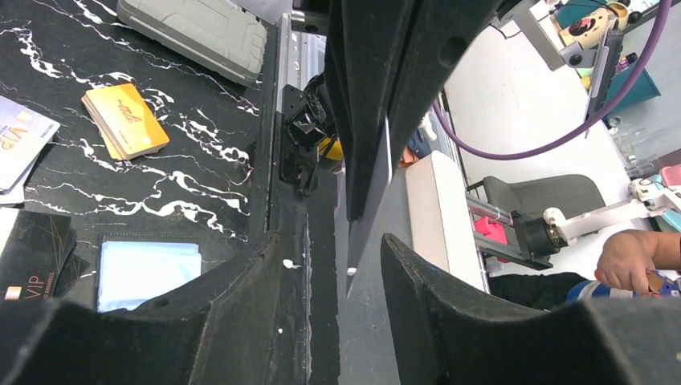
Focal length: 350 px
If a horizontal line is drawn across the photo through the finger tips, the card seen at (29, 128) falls above it.
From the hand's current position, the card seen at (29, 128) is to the left.
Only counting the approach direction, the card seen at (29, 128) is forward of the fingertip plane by 18.5 cm.
